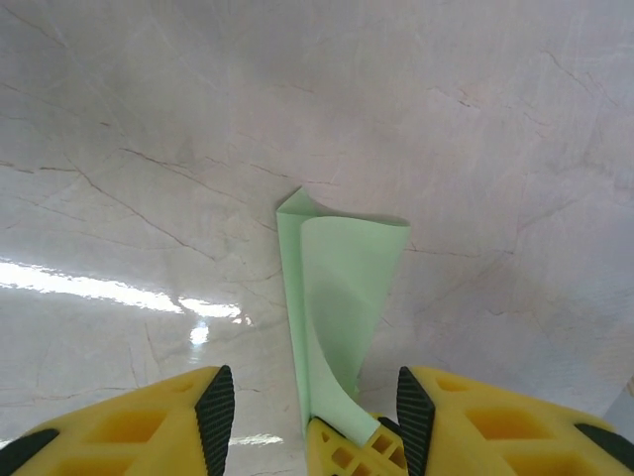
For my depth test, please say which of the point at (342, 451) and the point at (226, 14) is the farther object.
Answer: the point at (342, 451)
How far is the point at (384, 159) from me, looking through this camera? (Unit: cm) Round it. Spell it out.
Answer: eighteen centimetres
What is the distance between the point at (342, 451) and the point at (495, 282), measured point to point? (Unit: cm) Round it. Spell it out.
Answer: sixteen centimetres
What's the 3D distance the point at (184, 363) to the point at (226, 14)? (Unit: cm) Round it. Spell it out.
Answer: fourteen centimetres
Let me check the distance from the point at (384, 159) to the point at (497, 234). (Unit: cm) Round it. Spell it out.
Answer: twelve centimetres
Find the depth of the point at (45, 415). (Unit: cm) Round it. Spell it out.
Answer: fifteen centimetres
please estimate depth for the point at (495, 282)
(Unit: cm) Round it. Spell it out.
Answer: twenty-eight centimetres
